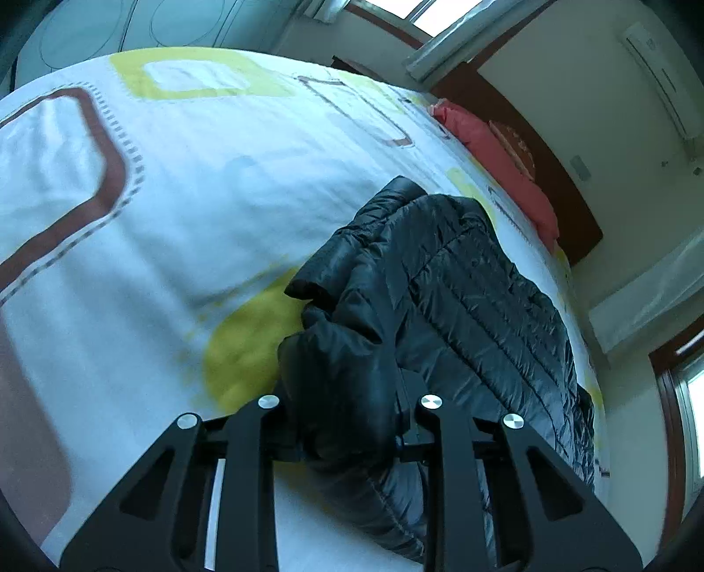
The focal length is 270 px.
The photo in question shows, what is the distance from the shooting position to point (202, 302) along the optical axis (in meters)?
0.14

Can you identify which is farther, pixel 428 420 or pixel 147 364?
pixel 147 364

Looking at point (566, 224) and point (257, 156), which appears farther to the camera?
point (566, 224)

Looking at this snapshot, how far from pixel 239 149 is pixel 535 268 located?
0.77 meters

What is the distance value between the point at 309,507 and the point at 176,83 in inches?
16.42

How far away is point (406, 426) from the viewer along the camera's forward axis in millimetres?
70

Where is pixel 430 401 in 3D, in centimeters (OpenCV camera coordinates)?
(2.4, 3.5, 7.6)

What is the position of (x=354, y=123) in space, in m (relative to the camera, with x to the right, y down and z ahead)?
(0.006, -0.272, 0.395)

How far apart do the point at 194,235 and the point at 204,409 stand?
106mm

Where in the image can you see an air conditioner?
(665,84)

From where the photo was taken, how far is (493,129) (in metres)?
1.02

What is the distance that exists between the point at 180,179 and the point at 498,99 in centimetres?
174.4

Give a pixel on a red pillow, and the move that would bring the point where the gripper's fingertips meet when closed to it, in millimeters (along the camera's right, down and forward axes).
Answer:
[497, 163], offset (660, -590, 873)

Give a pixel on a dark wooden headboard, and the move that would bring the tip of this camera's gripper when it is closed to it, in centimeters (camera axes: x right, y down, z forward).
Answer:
(563, 194), offset (132.9, -61.3, 110.8)

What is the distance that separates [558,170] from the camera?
1.19m

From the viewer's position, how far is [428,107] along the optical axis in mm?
1009

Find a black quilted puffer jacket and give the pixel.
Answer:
(462,282)

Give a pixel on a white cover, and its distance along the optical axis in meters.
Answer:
(198, 185), 0.170 meters

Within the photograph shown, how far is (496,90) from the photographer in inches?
44.46

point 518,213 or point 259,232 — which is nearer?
point 259,232

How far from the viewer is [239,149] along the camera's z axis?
21.1 centimetres

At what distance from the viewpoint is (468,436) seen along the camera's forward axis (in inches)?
2.36
